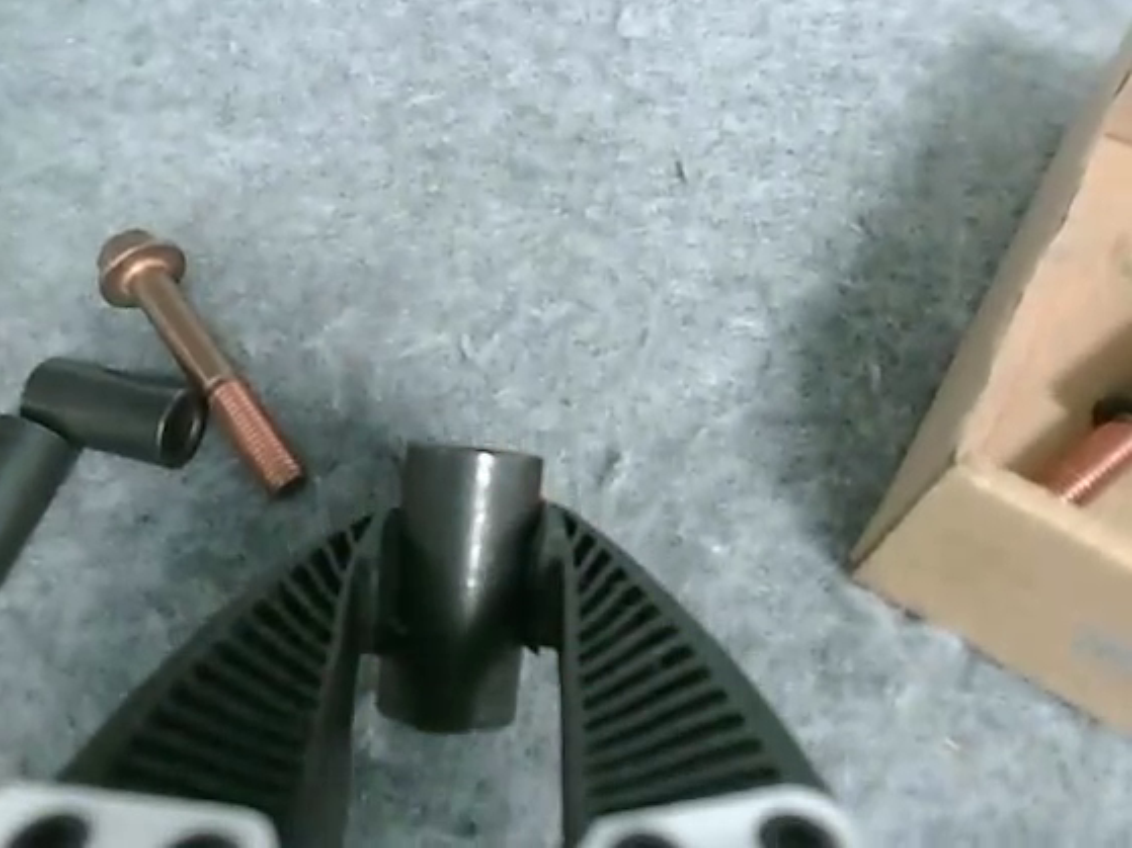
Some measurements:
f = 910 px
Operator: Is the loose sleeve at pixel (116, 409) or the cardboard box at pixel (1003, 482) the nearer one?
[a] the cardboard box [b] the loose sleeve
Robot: a
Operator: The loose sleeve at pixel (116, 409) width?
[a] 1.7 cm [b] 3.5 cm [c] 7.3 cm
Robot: a
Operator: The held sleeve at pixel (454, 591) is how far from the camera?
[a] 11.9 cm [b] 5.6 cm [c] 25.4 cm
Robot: a
